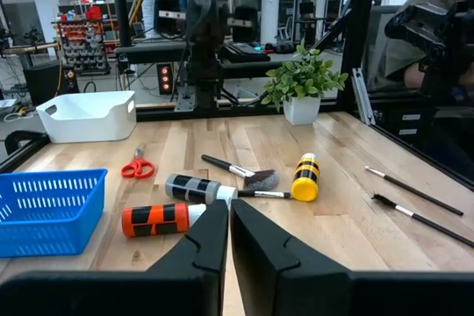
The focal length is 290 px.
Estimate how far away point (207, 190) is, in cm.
36.8
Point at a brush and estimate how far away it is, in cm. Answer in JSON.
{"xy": [260, 180], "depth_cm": 41.7}
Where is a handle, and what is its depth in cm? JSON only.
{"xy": [215, 161], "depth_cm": 49.6}
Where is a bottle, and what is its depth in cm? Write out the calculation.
Pixel: (305, 181)
Edge pixels: (294, 176), (316, 177)
Size in the image = sqrt((316 - 294)^2 + (177 - 176)^2) = 22 px
Real size ≈ 3.0 cm
Distance from the camera = focal length * real size / size in the image = 290 * 3.0 / 22 = 39.5 cm
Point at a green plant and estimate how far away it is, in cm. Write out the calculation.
Pixel: (305, 78)
Edge pixels: (277, 105), (329, 59)
Size in the image = sqrt((329 - 277)^2 + (105 - 59)^2) = 69 px
Real size ≈ 14.9 cm
Distance from the camera = focal length * real size / size in the image = 290 * 14.9 / 69 = 62.6 cm
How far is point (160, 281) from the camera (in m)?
0.035
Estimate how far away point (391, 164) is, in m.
0.467
